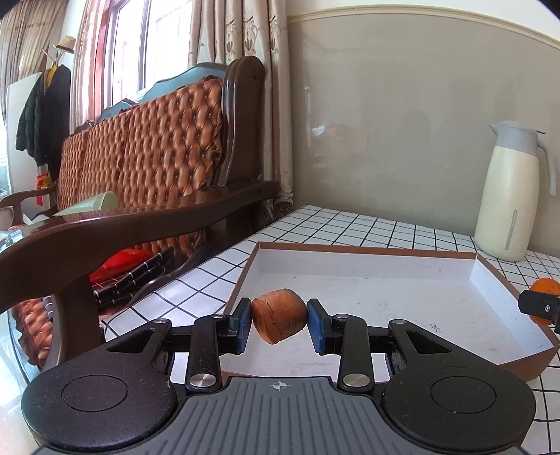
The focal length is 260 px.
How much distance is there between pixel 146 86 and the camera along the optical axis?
3.570 feet

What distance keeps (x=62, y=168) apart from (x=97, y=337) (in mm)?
1568

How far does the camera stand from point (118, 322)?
0.823 feet

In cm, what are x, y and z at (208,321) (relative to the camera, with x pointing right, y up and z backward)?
(-2.8, -3.1, -9.7)

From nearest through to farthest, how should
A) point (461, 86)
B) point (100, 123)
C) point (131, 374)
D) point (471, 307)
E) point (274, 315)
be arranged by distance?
1. point (131, 374)
2. point (274, 315)
3. point (471, 307)
4. point (461, 86)
5. point (100, 123)

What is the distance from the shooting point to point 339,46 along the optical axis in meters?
0.52

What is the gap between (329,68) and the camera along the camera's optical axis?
0.56 m

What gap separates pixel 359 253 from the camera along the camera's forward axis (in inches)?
13.23

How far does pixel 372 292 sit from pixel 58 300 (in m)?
0.42

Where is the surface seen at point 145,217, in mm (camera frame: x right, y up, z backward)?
(-195, 37, -343)

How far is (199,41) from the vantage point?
2.009ft

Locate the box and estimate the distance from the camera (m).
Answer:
(350, 291), 0.316 m

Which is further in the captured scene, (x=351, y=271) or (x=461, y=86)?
(x=461, y=86)

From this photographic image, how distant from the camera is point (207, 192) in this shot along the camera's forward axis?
1.720 feet

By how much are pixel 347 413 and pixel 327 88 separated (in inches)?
27.52

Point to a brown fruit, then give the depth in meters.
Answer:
(279, 319), 0.132 meters

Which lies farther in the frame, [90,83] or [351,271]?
[90,83]

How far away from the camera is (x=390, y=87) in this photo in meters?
0.51

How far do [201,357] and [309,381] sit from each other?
0.03 meters
